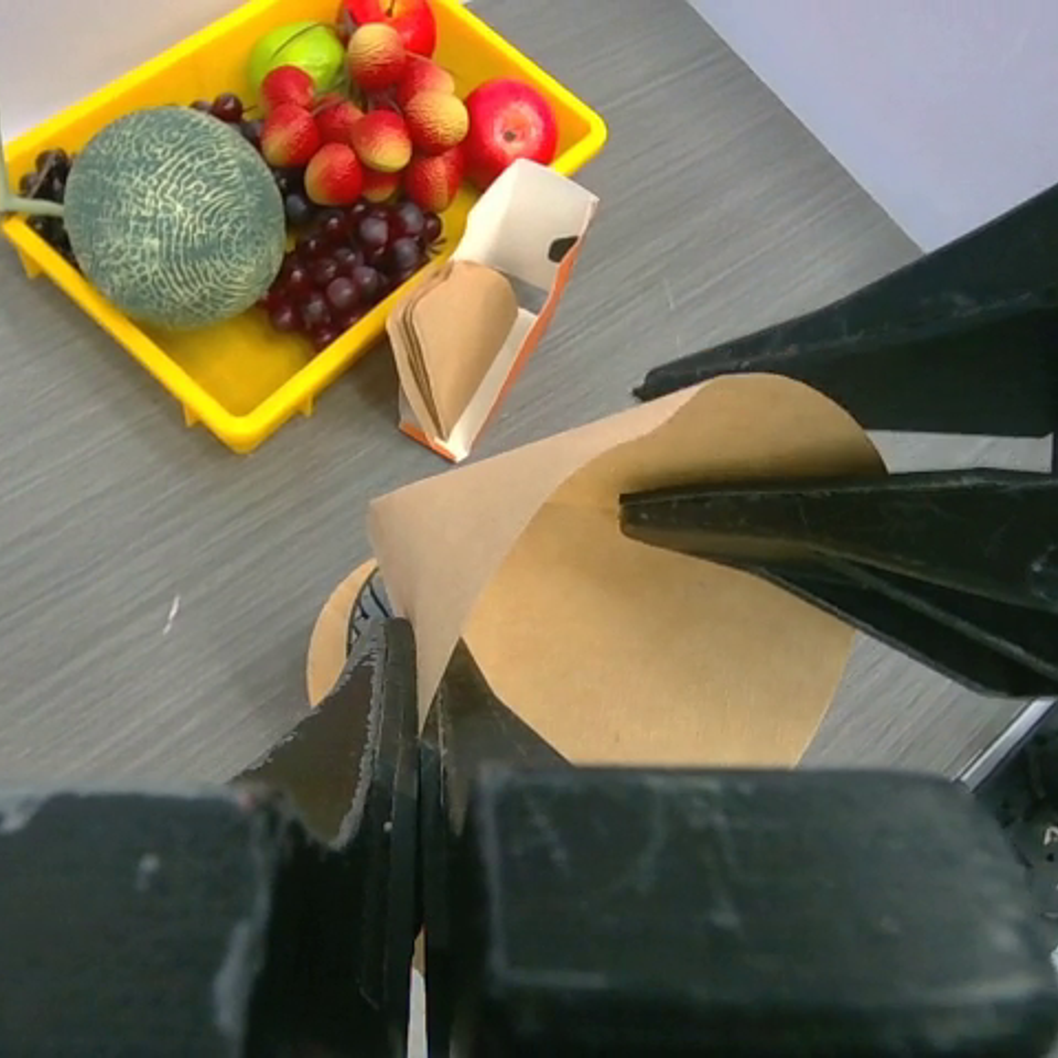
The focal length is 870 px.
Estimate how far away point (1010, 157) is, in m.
0.67
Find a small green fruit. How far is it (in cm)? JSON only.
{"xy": [307, 45], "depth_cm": 58.3}
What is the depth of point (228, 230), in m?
0.46
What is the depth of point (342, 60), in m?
0.59
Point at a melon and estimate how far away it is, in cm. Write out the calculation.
Pixel: (175, 214)
Endpoints: (74, 251), (274, 184)
Size in the image = √((274 - 74)² + (251 - 184)²) = 211 px
Physical size ≈ 11.5 cm
Depth = focal length × physical size / size in the image = 870 × 11.5 / 211 = 47.4 cm
